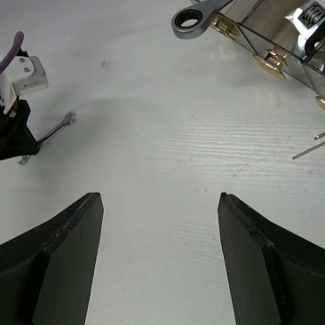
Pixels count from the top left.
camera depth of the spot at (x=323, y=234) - 309 mm
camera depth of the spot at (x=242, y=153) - 367 mm
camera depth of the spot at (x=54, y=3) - 630 mm
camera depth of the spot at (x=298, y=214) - 324 mm
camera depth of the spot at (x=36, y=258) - 79 mm
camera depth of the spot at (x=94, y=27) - 551 mm
